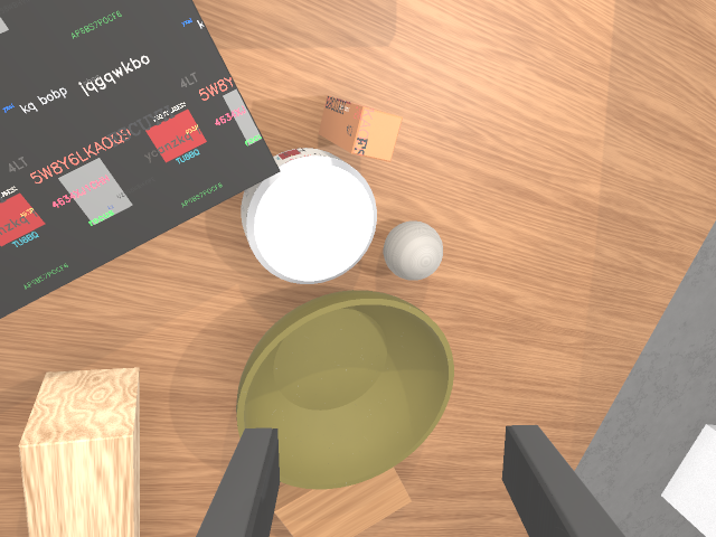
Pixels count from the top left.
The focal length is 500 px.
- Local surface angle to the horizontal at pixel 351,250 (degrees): 0 deg
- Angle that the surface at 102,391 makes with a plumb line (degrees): 0 deg
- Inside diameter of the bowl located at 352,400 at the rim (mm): 151 millimeters
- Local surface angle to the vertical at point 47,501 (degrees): 90 deg
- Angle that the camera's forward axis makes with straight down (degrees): 30 deg
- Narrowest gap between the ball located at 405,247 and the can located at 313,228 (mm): 17 millimeters
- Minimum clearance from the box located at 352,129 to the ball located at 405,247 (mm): 64 millimeters
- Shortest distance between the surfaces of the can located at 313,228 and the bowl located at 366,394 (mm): 9 millimeters
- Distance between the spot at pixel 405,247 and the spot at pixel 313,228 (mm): 66 millimeters
